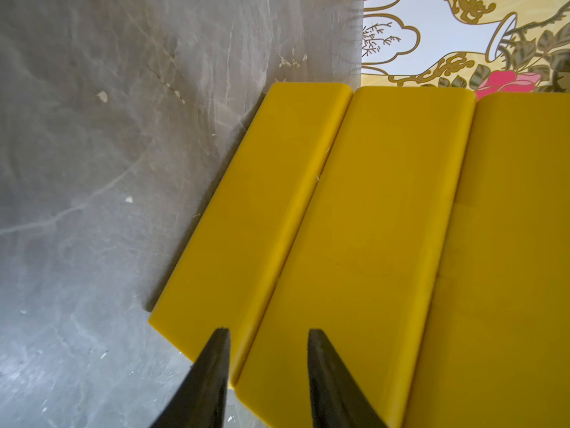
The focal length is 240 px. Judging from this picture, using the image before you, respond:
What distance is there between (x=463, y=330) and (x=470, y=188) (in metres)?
0.07

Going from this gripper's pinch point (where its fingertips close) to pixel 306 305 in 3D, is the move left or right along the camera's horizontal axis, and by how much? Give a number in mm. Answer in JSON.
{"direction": "right", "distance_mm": 19}

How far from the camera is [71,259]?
107mm

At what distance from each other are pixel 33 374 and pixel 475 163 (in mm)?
249

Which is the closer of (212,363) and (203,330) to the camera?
(212,363)

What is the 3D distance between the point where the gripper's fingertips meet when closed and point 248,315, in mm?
45

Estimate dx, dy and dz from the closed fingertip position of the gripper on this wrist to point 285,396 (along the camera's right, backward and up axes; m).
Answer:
(0.008, -0.029, -0.040)

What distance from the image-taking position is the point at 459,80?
44.9cm

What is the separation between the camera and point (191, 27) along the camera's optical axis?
132 millimetres

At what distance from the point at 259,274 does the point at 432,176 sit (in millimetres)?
111

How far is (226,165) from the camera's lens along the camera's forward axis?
0.621ft

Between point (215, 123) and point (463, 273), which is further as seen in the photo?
point (215, 123)

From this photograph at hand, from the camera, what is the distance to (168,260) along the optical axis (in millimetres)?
161

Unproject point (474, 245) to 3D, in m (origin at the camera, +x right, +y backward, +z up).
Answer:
(0.096, -0.131, -0.015)

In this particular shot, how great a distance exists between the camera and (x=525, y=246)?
12.4 centimetres

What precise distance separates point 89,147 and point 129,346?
0.12 meters

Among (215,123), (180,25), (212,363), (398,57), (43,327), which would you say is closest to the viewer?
(212,363)

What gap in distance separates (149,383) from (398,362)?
175 mm

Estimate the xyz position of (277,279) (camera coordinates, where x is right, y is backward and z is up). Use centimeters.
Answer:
(-0.5, -14.9, -3.8)

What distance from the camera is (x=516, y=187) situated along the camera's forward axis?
0.434 feet

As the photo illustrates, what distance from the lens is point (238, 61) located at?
172 mm

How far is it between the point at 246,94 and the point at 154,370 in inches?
8.46

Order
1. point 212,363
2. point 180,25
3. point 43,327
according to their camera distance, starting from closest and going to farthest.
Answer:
point 212,363 → point 43,327 → point 180,25

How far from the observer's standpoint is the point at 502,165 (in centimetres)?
13.8

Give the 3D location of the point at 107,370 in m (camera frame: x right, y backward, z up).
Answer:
(-0.110, -0.141, -0.091)

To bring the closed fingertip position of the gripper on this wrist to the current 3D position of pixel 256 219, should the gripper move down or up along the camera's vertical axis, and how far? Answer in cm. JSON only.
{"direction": "up", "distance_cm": 4.5}

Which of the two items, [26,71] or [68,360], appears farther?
[68,360]
